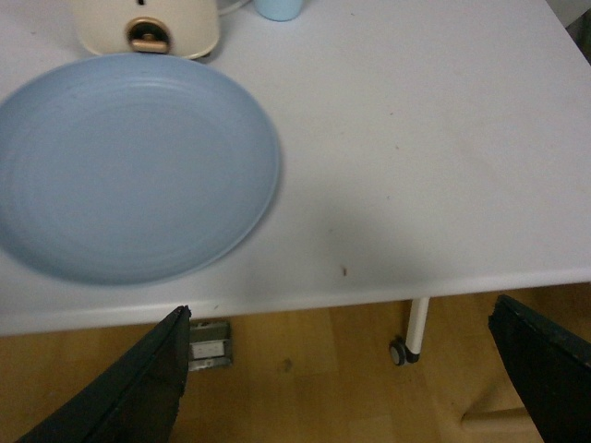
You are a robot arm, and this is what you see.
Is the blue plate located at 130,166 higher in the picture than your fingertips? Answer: Yes.
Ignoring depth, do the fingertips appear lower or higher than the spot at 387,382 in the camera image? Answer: The fingertips are higher in the camera image.
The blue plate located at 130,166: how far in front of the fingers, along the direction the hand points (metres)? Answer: Something like 0.211 metres.
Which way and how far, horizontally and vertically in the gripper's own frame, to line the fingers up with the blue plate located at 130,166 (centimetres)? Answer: Shift 14.6 centimetres to the left and 3.9 centimetres down.
